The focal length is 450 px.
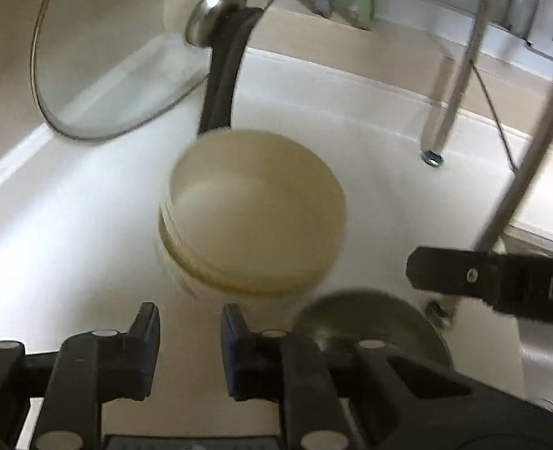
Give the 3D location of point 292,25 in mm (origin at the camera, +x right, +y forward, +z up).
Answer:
(26, 513, 239)

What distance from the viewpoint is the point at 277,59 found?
53.6 centimetres

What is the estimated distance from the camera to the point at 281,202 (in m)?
0.324

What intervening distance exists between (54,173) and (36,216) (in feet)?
0.148

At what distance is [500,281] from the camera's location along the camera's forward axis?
13.5 centimetres

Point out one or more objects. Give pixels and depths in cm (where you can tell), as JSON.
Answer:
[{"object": "glass lid", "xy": [144, 19]}, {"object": "white counter", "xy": [59, 256], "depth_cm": 32.2}]

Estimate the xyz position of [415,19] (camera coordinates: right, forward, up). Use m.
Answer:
(0.200, 0.557, 0.273)

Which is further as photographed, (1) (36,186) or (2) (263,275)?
(1) (36,186)

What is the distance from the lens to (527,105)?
507 millimetres

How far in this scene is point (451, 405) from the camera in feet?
0.233

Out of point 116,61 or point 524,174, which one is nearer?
point 524,174

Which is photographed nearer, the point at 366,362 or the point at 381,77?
the point at 366,362

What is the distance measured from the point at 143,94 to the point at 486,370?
0.438 m

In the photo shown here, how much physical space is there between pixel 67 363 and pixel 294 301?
0.199 metres

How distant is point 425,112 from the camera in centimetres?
53.6

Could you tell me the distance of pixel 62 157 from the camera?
0.370 metres

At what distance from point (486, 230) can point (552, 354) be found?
0.428 metres

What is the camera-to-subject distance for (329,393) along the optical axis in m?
0.078
